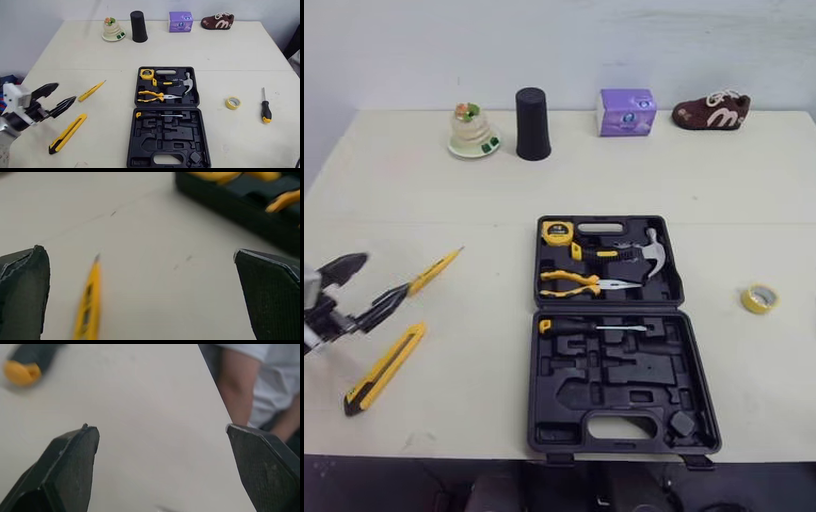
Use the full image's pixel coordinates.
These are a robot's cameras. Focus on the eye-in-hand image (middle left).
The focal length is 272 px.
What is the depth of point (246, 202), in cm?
28.6
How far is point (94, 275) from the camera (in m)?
0.26
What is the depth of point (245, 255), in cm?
9.3
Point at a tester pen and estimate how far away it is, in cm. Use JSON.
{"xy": [85, 320], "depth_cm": 22.4}
